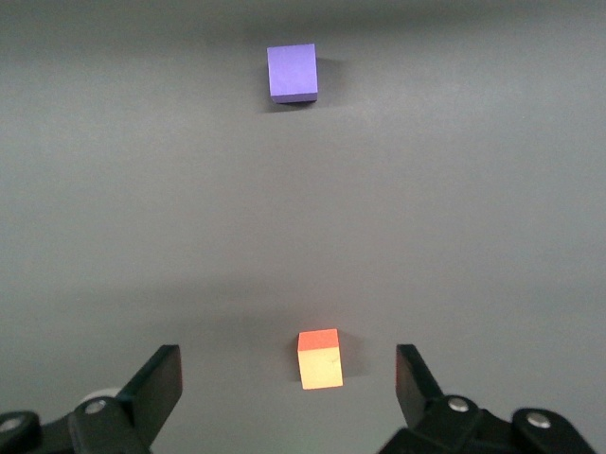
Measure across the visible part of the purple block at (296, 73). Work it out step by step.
Physical size ≈ 6.1 cm
Edges: (269, 75), (317, 72)
Size in the image = √((317 − 269)² + (75 − 72)²) = 48 px
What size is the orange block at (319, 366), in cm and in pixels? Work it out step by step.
Physical size ≈ 8.2 cm
Edges: (316, 331), (322, 388)
Size in the image = √((322 − 316)² + (388 − 331)²) = 57 px
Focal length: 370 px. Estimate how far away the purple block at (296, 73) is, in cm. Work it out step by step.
Depth = focal length × physical size ÷ size in the image = 370 × 6.1 ÷ 48 = 47.0 cm
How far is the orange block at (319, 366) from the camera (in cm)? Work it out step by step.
Depth = focal length × physical size ÷ size in the image = 370 × 8.2 ÷ 57 = 53.2 cm
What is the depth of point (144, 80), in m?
0.530
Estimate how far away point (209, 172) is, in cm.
54.9
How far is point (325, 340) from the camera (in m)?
0.556
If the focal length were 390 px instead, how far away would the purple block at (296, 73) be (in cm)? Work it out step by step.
Depth = focal length × physical size ÷ size in the image = 390 × 6.1 ÷ 48 = 49.6 cm
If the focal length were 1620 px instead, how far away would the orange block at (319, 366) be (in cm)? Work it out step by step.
Depth = focal length × physical size ÷ size in the image = 1620 × 8.2 ÷ 57 = 233.1 cm
